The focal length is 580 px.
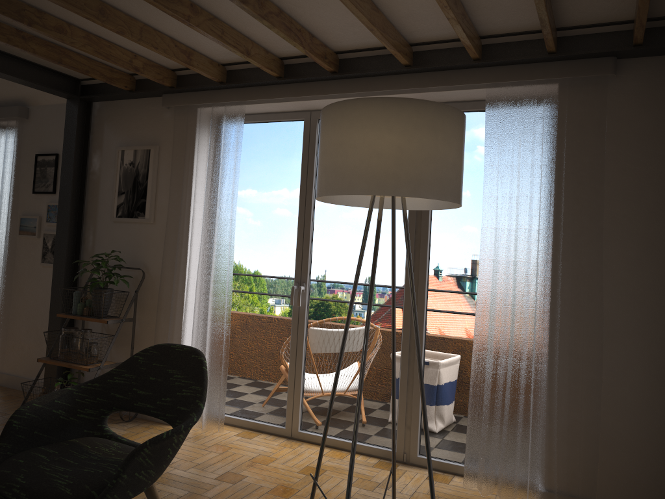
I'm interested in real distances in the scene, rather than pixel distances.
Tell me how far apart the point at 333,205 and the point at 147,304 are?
158 cm

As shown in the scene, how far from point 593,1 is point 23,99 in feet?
14.5

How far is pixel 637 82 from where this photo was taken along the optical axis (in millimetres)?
2949

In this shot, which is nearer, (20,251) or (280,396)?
(280,396)

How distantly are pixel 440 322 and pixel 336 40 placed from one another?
1.80 metres

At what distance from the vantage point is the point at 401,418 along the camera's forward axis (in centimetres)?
358

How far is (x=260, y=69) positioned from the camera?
380 cm

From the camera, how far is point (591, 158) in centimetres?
297

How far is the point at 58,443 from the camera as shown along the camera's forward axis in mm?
2266

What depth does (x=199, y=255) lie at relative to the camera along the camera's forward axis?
12.9 feet

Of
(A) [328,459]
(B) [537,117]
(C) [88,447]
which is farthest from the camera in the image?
(A) [328,459]

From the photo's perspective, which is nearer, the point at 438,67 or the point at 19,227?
the point at 438,67

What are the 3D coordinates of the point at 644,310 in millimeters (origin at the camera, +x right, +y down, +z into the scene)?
(1554, 427, 2865)

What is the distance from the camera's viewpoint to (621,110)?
297 cm

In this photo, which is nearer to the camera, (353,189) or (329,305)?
(353,189)

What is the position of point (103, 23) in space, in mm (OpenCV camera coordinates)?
(-1177, -1038, 2959)

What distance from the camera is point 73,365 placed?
3.83 metres

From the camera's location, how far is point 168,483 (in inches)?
120

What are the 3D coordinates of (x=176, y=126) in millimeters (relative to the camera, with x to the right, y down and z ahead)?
(-1126, -714, 4167)

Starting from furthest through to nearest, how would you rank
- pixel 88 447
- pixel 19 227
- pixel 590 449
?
pixel 19 227 > pixel 590 449 > pixel 88 447

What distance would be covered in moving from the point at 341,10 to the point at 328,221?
1453mm

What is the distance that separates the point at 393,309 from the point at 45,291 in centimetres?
379

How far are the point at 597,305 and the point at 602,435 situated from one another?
65 cm
